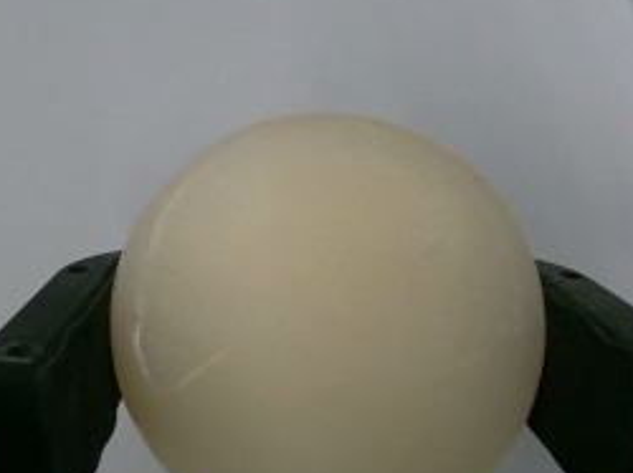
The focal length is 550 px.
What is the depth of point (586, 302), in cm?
7.9
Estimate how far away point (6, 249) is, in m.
0.143
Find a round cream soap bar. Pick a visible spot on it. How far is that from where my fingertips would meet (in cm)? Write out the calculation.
Where the fingertips would meet: pixel (303, 287), depth: about 11.2 cm
Round cream soap bar: pixel (330, 309), depth: about 7.3 cm
Forward = object depth - fingertip depth = 7.3 - 11.2 = -3.9 cm
Right of the fingertips: about 0.1 cm
Down from the fingertips: about 0.0 cm
Distance = sqrt(forward^2 + right^2 + down^2) = sqrt((-3.9)^2 + 0.1^2 + 0.0^2) = 3.9 cm
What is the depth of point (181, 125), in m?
0.150
